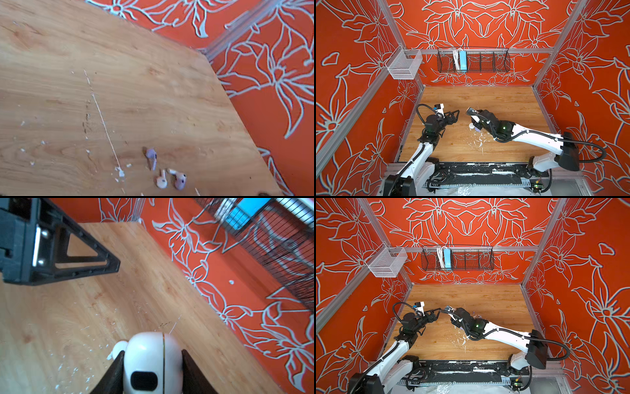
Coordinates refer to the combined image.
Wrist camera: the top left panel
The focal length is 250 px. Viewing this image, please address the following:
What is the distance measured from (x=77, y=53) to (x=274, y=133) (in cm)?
67.0

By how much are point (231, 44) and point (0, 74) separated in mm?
819

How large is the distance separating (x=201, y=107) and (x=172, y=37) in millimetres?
278

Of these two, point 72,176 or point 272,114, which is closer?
point 72,176

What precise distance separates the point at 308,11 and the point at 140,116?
65.8 cm

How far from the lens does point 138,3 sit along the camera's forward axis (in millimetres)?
652

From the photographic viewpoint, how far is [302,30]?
0.809 metres

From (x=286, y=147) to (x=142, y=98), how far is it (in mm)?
535

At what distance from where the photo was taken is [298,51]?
814 millimetres

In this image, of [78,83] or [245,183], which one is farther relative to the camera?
[245,183]

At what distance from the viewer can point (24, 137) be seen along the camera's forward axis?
0.290 m

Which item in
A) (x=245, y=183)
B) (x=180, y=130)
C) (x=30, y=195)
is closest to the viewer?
(x=30, y=195)

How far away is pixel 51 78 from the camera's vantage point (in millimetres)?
362

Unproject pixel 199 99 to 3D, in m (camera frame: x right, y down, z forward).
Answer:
(0.111, -0.002, 0.696)

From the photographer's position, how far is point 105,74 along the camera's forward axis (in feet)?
1.515

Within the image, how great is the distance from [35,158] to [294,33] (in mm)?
822

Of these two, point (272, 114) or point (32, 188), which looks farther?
point (272, 114)

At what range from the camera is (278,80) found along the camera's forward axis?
0.844m

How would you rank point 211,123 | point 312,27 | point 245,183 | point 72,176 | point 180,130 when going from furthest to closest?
point 312,27 > point 211,123 > point 245,183 > point 180,130 > point 72,176

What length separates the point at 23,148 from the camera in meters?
0.284

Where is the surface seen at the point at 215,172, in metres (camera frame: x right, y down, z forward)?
(0.118, 0.139, 0.559)

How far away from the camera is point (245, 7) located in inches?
33.76

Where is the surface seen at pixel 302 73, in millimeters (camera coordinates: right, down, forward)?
(430, -75, 806)
